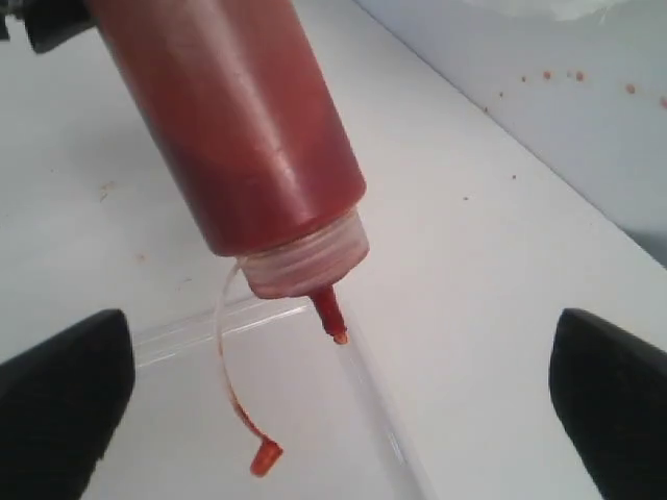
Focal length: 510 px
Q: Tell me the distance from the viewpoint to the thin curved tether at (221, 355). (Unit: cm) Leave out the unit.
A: 33.2
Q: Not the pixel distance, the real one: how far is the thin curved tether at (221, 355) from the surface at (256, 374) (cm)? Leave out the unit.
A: 2.6
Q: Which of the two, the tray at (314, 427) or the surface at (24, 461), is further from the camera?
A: tray at (314, 427)
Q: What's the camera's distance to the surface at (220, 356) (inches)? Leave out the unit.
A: 13.1
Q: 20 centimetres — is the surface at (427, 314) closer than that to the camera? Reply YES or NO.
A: NO
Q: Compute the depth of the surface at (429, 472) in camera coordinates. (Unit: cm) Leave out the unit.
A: 30.4
